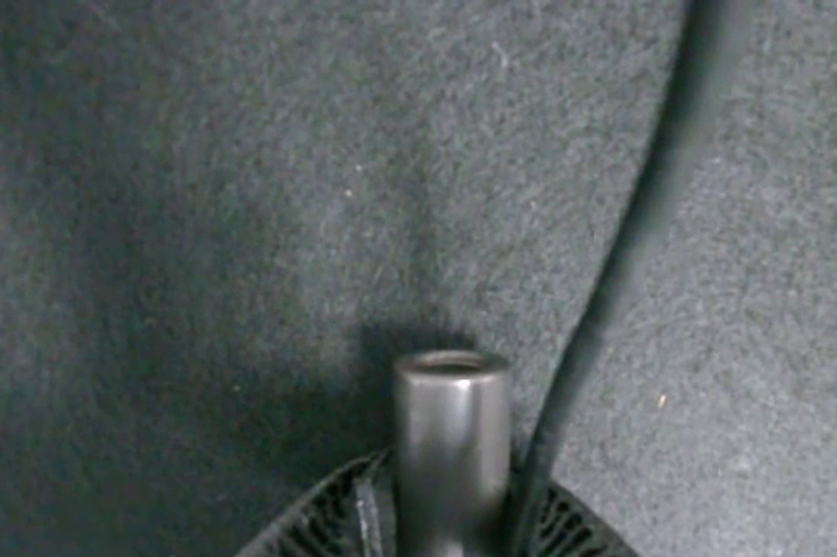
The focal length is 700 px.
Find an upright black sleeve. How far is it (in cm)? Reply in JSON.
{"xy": [450, 450], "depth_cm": 10.4}
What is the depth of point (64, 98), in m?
0.12
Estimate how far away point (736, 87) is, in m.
0.12
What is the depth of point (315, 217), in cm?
12.0
